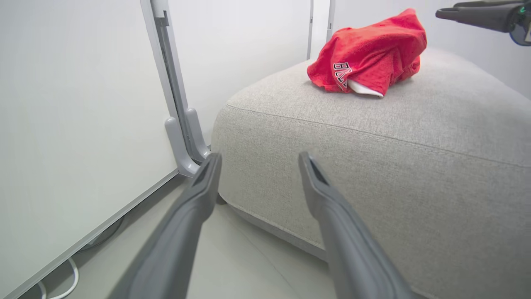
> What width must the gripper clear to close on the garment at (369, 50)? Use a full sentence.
For the garment at (369, 50), the width is 11.4 centimetres.
